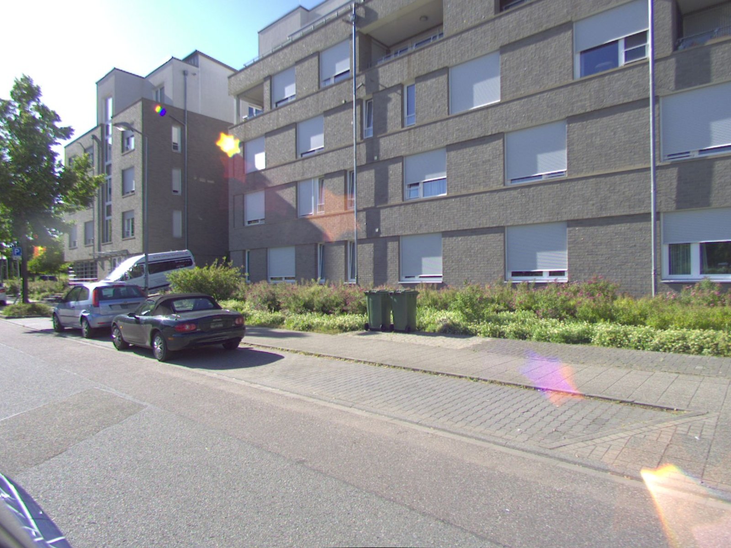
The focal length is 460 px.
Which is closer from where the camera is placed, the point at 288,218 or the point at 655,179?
the point at 655,179

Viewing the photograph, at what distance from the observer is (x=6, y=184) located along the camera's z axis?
18256mm

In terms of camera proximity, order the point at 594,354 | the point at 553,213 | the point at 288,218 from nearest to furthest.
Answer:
1. the point at 594,354
2. the point at 553,213
3. the point at 288,218

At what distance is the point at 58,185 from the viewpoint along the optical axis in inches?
805

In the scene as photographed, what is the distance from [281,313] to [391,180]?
7229mm

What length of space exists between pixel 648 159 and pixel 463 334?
23.5ft

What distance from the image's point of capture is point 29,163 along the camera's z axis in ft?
63.2

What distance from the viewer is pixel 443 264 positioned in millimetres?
16663

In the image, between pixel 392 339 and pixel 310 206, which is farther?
pixel 310 206

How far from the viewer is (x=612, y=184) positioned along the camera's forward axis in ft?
41.9

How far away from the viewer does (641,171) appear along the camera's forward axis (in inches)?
483

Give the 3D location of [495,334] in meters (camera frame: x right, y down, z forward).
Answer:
(2.99, 1.36, 10.35)

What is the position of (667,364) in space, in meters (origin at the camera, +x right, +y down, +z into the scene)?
(4.65, 1.35, 6.86)

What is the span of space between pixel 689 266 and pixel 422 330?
7.27m

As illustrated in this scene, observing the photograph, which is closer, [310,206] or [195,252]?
[310,206]

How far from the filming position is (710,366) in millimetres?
6598

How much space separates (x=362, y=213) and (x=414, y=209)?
2.70m

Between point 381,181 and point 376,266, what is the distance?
3389mm

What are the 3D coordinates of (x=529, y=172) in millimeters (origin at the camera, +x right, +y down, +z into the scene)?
(5339, -3209, 14620)

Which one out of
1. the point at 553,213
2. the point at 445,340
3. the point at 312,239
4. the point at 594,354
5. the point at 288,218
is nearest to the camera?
the point at 594,354

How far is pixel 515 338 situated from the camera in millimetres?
10049

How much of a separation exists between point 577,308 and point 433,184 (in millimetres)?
8227

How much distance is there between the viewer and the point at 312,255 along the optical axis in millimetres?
21616
